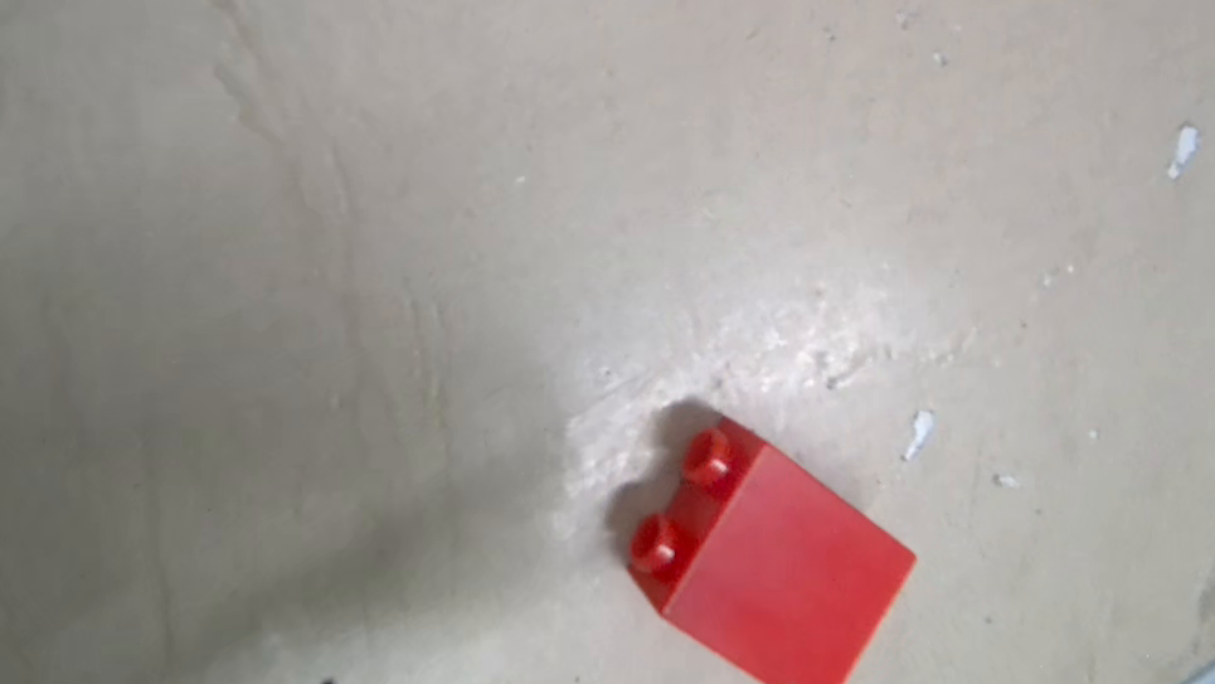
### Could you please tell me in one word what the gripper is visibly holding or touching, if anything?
Nothing

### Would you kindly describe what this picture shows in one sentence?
A red toy building block with two visible round studs lies on a scuffed, greyish surface with a few pale flecks.

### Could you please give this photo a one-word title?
Brick

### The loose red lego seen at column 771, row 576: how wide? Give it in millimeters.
41 mm

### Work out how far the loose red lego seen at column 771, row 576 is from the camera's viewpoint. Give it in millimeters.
141 mm

